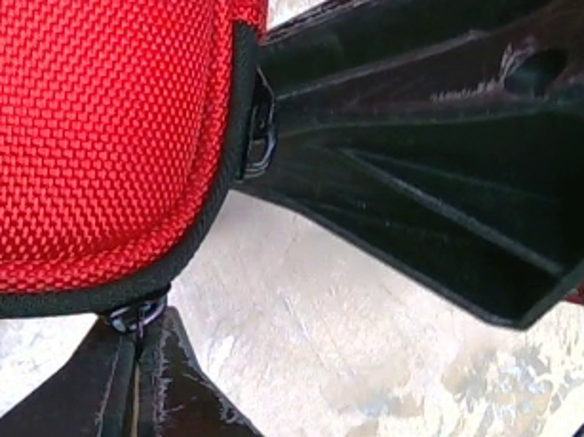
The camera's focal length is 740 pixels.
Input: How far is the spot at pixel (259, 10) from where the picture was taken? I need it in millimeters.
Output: 136 millimeters.
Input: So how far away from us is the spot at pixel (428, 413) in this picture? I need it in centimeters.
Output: 28.6 centimeters.
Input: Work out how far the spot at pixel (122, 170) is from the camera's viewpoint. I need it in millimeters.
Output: 110 millimeters.
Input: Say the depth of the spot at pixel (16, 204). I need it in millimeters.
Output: 101 millimeters.
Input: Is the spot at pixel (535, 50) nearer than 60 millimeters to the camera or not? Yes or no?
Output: No.
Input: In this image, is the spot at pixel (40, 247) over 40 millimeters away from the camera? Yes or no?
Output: Yes.
